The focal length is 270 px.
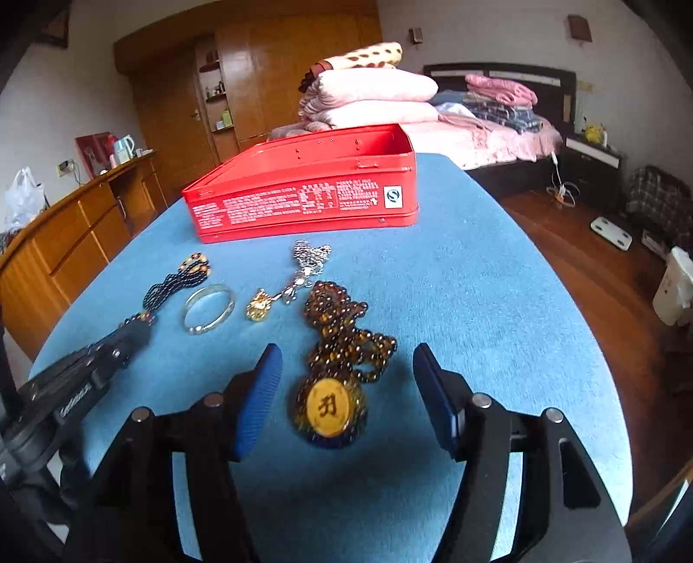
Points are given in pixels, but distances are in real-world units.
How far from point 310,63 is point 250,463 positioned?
388.1cm

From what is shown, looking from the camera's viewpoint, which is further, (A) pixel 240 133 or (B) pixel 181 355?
(A) pixel 240 133

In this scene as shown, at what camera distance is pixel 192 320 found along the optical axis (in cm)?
17.9

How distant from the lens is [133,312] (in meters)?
0.201

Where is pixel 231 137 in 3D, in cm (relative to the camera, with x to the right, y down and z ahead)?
(-153.1, -194.7, 290.0)

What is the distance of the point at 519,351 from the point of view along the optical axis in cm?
12.1

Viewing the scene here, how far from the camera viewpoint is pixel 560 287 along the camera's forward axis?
0.151 m

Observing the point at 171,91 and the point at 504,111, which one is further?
the point at 171,91

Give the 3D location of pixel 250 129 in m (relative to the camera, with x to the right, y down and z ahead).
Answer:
(-1.238, -1.962, 2.813)

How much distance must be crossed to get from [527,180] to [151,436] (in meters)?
1.984

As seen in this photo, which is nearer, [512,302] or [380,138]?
[512,302]

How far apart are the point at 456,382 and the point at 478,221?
7.75 inches

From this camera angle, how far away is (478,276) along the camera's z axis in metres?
0.171

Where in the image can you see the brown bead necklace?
(342,334)

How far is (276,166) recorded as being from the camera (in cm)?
42.7

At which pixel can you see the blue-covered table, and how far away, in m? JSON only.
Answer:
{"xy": [477, 303], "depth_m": 0.153}

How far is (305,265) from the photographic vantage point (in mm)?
201

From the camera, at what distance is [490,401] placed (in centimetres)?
6.9

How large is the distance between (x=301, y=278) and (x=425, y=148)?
3.512 ft
